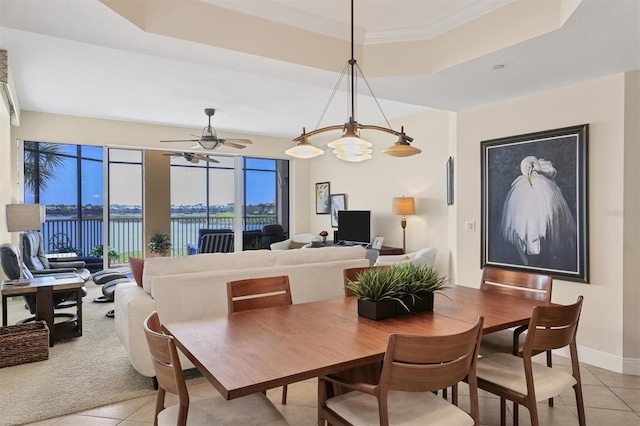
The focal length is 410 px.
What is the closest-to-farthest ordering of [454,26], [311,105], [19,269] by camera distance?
[454,26], [19,269], [311,105]

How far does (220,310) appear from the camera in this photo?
10.5ft

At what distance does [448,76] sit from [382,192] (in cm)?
351

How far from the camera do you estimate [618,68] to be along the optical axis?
3.15 meters

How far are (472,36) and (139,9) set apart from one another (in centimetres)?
230

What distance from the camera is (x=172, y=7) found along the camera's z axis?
2.66 metres

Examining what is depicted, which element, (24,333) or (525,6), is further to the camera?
(24,333)

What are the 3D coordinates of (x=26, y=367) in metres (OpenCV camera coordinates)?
(-2.39, 1.26, 3.31)

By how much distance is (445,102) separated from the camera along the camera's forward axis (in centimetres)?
420

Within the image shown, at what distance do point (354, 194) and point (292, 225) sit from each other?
188 cm

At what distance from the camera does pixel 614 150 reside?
3.30m

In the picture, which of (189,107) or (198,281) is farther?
(189,107)

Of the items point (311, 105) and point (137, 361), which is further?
point (311, 105)

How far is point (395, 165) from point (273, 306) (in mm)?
4395

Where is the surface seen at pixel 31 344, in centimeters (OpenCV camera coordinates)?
(-241, 110, 341)

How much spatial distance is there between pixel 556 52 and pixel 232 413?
3043 millimetres

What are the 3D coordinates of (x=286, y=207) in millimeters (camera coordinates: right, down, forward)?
(-736, -121, 8953)

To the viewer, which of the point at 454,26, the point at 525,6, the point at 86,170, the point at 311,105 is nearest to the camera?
the point at 525,6

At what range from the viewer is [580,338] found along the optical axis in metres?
3.57

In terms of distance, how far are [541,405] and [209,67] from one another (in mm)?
4094

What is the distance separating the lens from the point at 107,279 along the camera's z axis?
5160 mm

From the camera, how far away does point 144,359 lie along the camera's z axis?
9.68 feet

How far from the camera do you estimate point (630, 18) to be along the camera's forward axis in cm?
233
